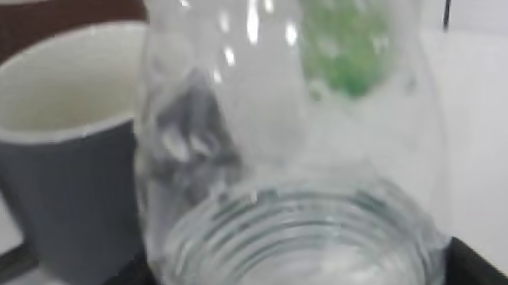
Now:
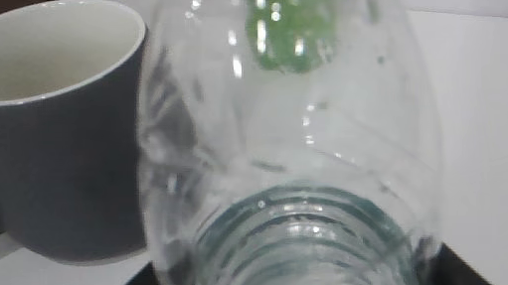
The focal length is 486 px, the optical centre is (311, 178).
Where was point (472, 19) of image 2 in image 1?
out of view
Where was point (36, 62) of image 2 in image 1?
[85, 87]
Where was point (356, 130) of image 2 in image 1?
[414, 166]
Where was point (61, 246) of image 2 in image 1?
[95, 282]
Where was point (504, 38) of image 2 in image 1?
out of view
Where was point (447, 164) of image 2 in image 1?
out of view
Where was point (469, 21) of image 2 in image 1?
out of view
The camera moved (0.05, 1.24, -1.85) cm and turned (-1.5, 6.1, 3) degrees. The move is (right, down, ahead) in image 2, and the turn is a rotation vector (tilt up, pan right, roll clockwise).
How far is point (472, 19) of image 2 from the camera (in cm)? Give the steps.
Match in image 1: out of view, so can't triangulate
Estimated depth ≈ 35.6 cm
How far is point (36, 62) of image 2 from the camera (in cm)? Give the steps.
Match in image 1: (85, 87)
Lens distortion: small
With the camera's turn undone = (85, 87) rotated by (1.5, -6.1, -3) degrees = (12, 82)
Disparity in x = 12 - 36 = -24 px
Pixels from centre = 12 - 311 = -299 px
Depth = (focal length * move right - pixels from centre * move ahead) / disparity = (486 * 0.05 - (-299) * (-1.85)) / (-24) = (24.3 - 553.15) / (-24) = -528.85 / (-24) = 22.0 cm
